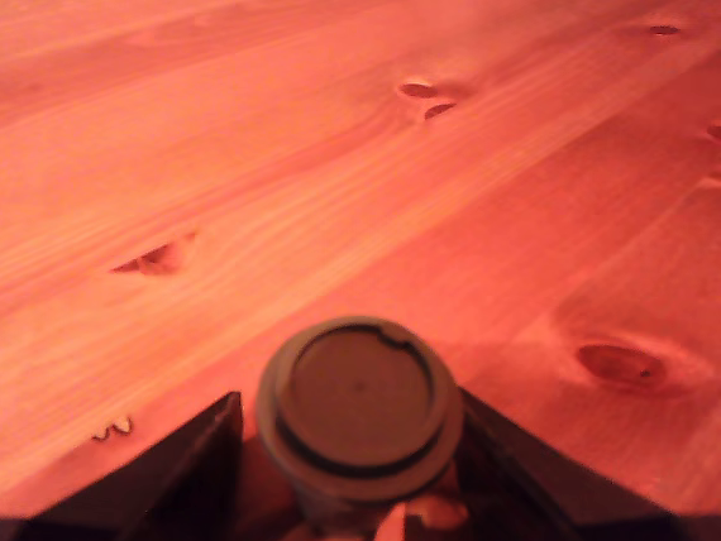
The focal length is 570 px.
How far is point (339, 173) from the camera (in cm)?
20.7
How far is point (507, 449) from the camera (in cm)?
9.5
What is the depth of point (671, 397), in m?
0.15
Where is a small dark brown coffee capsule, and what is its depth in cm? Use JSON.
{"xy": [359, 405], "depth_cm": 10.1}
